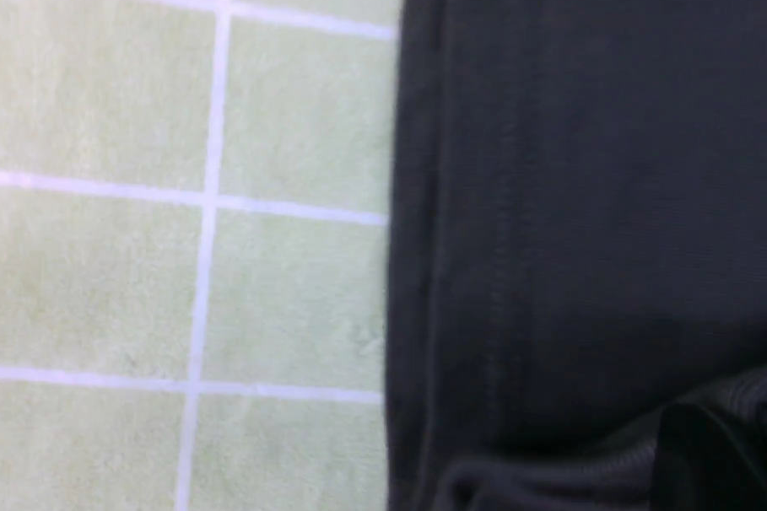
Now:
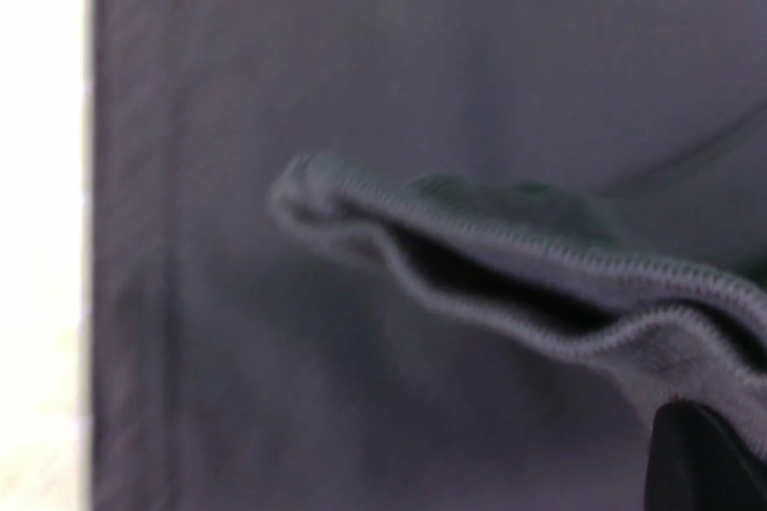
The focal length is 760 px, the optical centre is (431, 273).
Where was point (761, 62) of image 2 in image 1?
out of view
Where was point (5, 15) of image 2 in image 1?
out of view
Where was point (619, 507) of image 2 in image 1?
out of view
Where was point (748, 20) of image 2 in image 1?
out of view
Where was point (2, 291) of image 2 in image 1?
out of view
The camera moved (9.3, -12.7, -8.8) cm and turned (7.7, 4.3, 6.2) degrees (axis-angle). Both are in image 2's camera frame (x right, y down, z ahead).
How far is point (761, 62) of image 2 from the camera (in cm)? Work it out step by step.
Match in image 1: out of view, so can't triangulate
Depth by eye ≈ 33.1 cm
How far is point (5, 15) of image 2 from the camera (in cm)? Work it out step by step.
Match in image 1: out of view, so can't triangulate
Depth by eye ≈ 24.9 cm
